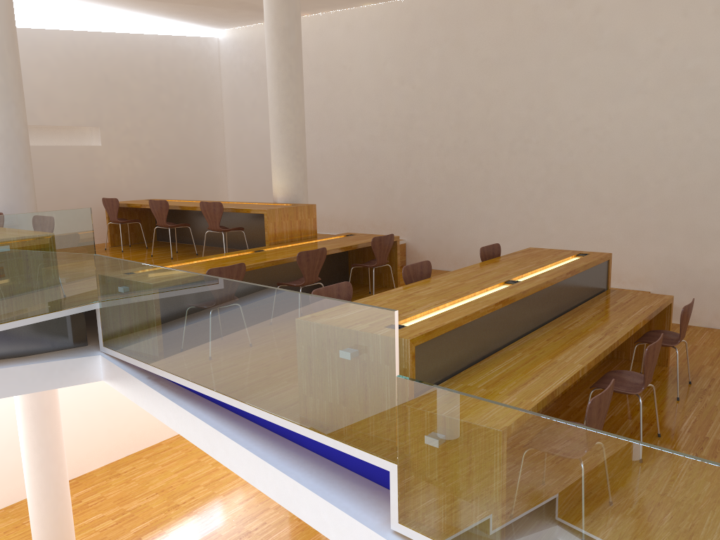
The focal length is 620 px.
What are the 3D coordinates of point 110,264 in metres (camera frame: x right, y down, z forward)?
(-1.95, -0.04, 4.86)

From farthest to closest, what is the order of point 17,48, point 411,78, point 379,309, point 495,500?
point 411,78
point 17,48
point 379,309
point 495,500

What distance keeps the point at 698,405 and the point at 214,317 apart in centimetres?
343

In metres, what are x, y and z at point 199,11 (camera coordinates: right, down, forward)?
(-2.26, -3.63, 8.77)

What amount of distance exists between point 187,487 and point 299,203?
14.1 ft

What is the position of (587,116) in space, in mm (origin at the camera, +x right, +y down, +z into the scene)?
(2481, -1676, 6800)

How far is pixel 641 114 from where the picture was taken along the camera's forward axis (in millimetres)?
6460

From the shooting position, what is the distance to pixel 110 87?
8.87 m

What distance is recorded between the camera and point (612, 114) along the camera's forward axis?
21.8 feet

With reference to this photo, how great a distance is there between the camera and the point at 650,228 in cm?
658

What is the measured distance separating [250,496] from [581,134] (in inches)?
242

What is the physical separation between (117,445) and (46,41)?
19.1 ft

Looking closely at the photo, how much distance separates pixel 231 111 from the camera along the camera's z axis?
407 inches

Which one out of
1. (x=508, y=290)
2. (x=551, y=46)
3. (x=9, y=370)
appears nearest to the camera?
(x=508, y=290)

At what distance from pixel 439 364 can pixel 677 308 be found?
434 centimetres

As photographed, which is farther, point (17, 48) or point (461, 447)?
point (17, 48)

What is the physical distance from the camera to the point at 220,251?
7864 millimetres

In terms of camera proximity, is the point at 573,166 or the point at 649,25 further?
the point at 573,166

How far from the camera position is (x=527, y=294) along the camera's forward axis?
4109mm

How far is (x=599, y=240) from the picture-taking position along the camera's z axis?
22.7ft

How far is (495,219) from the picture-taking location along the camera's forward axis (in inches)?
302

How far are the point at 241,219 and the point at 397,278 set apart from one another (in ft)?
7.18

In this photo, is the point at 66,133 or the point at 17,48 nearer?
the point at 17,48
